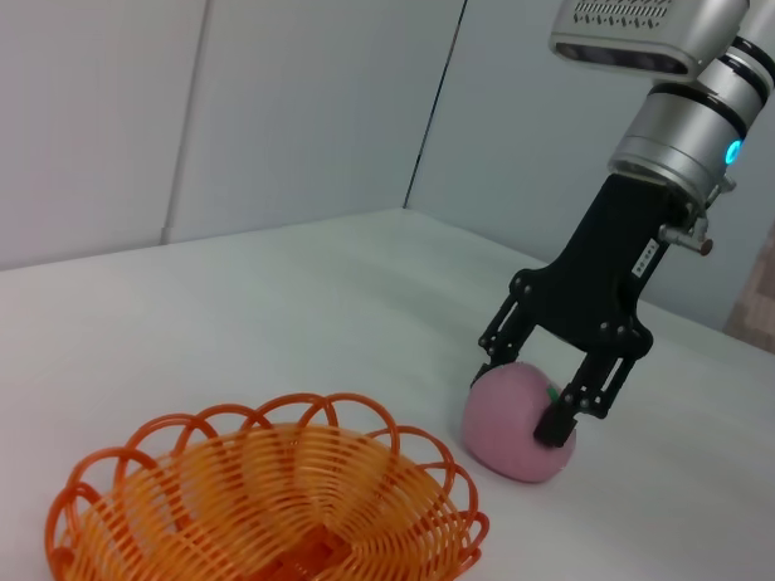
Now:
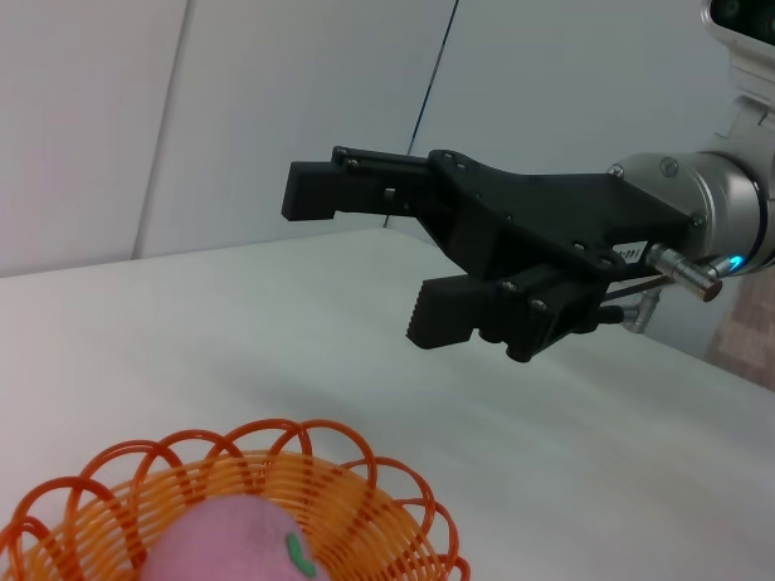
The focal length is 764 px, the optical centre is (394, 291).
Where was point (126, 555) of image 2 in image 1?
[170, 519]
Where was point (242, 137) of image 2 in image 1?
[263, 124]
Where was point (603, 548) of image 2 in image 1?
[619, 510]
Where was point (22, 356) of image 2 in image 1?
[64, 339]
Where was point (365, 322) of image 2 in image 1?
[387, 300]
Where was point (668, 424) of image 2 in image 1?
[686, 392]
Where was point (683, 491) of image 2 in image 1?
[700, 456]
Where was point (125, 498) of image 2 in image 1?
[167, 467]
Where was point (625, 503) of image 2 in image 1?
[642, 468]
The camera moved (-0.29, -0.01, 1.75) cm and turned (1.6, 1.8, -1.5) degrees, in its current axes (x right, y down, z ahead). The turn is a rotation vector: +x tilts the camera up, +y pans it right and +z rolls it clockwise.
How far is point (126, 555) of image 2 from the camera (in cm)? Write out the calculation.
Match in image 1: (170, 519)
Lens distortion: small
With the camera's turn undone = (170, 519) rotated by (-1.6, -1.8, 1.5) degrees = (135, 538)
Parallax in y = 538 - 555 = -17 px
Pixels from centre = 538 - 291 = 247 px
Depth = (focal length * move down - pixels from centre * move ahead) / parallax = (764 * (-0.01) - 247 * 1.75) / (-17) = (-7.64 - 432.25) / (-17) = -439.89 / (-17) = 25.9 cm
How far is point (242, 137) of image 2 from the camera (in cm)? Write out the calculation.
Match in image 1: (263, 124)
Lens distortion: small
With the camera's turn undone = (263, 124) rotated by (-1.6, -1.8, 1.5) degrees = (243, 142)
Parallax in y = 142 - 137 = 5 px, too small to triangulate
Estimated depth ≈ 62.2 cm
